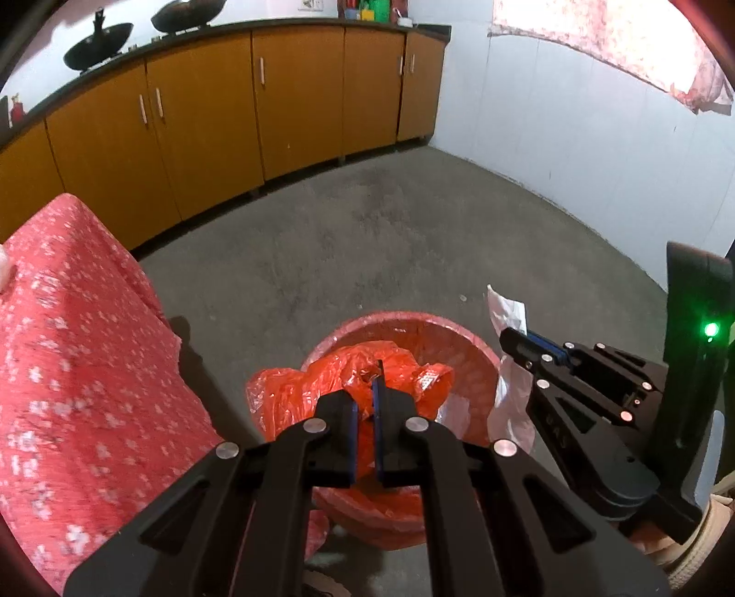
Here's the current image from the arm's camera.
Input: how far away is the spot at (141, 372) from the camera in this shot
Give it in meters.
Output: 0.22 meters.
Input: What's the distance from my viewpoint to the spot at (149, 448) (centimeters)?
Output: 14 centimeters.
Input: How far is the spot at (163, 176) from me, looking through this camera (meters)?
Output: 0.73 meters.
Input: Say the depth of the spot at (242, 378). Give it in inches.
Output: 23 inches.
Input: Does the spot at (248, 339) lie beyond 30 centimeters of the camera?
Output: Yep.
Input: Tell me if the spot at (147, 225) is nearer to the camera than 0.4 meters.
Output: Nope.
